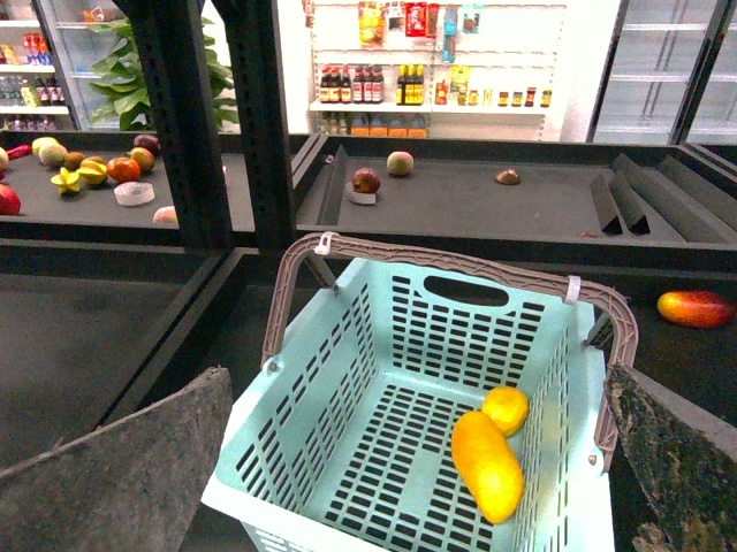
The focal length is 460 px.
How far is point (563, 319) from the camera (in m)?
0.544
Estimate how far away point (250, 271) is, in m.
0.909
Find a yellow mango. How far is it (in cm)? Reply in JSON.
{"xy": [486, 466], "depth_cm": 49.5}
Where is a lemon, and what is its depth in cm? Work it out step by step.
Position in the image: (506, 409)
Edge pixels: (493, 420), (523, 393)
Size in pixels = sqrt((523 - 493)**2 + (420 - 393)**2) = 40 px
True size ~ 5.2 cm
Depth = focal length * true size / size in pixels = 460 * 5.2 / 40 = 59.8 cm
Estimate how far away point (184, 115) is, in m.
0.781
